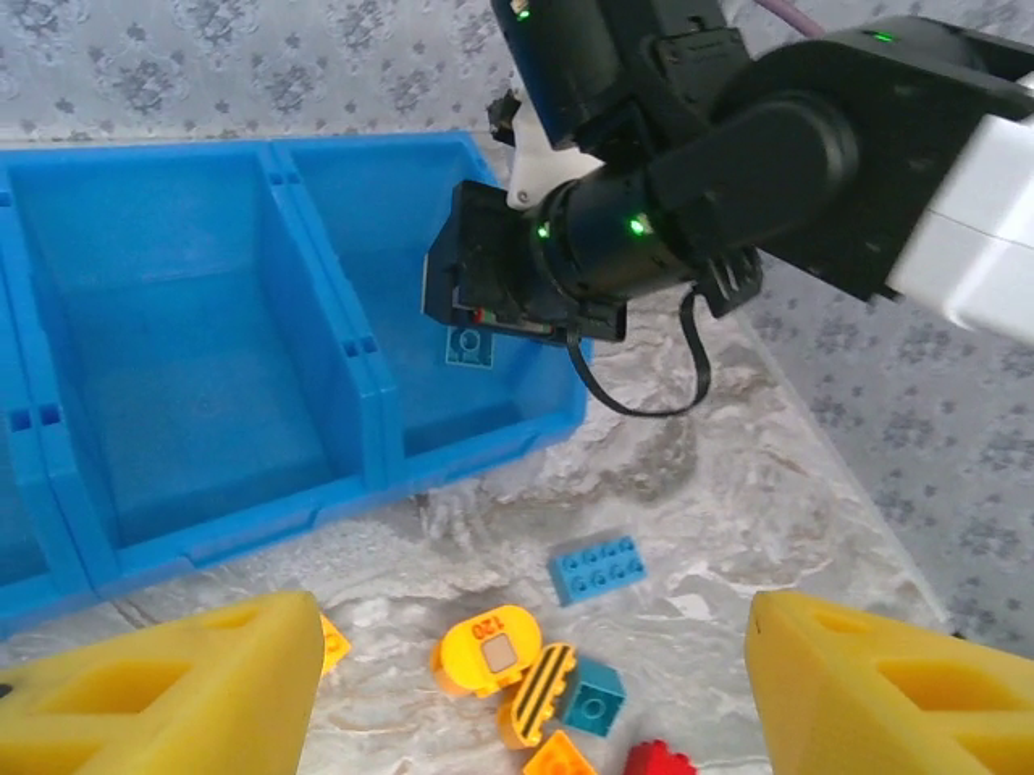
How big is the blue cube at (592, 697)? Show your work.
Physical span ≈ 4.0 cm
Endpoints: (580, 729), (605, 666)
Span in pixels = √((605 − 580)² + (729 − 666)²) = 68 px
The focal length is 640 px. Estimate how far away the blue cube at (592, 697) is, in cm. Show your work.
Depth = focal length × physical span ÷ span in pixels = 640 × 4.0 ÷ 68 = 37.6 cm
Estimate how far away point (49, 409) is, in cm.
28.3
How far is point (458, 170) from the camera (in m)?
0.492
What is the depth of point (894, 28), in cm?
17.6
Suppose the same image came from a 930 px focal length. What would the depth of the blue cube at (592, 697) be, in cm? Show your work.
Depth = focal length × physical span ÷ span in pixels = 930 × 4.0 ÷ 68 = 54.7 cm
